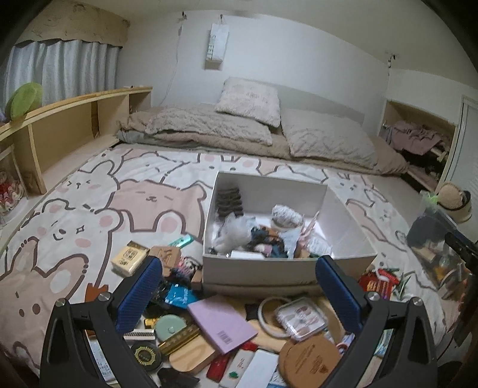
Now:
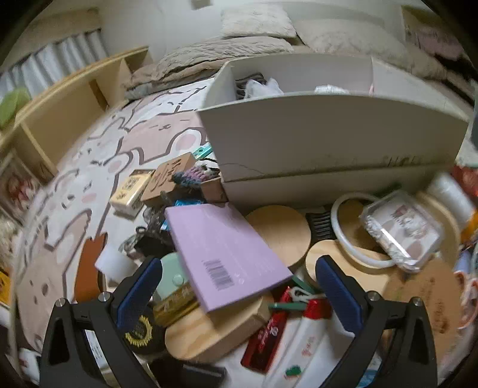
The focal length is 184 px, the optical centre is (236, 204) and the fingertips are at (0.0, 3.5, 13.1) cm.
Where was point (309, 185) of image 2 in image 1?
[250, 291]
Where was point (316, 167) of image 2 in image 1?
[256, 284]
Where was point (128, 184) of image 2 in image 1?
[128, 254]
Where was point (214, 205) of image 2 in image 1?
[195, 292]
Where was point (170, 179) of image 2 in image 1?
[166, 266]
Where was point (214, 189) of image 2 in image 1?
[197, 285]
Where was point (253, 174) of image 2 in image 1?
[219, 282]
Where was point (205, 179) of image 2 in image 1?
[190, 276]
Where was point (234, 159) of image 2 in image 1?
[212, 276]
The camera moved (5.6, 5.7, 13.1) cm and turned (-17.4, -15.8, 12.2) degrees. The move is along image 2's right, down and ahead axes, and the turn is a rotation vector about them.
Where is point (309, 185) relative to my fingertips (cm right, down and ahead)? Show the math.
In image 1: (250, 291)
Lens distortion: too large to triangulate
Estimated depth ≈ 15.2 cm
Right of the camera ≈ 6.3 cm
Down from the camera ≈ -1.7 cm
Offset = (right, down, depth) - fingertips = (6.3, -1.7, 15.2) - (0.0, 3.5, 13.1) = (6.3, -5.2, 2.1) cm
Is that point where the fingertips would close? no
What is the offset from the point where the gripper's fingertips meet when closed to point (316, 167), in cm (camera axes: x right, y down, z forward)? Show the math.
In image 1: (256, 284)
Lens distortion: too large to triangulate
Estimated depth ≈ 14.0 cm
Right of the camera ≈ 6.6 cm
Down from the camera ≈ -3.0 cm
Offset = (right, down, depth) - fingertips = (6.6, -3.0, 14.0) - (0.0, 3.5, 13.1) = (6.6, -6.5, 0.9) cm
Is that point where the fingertips would close? no
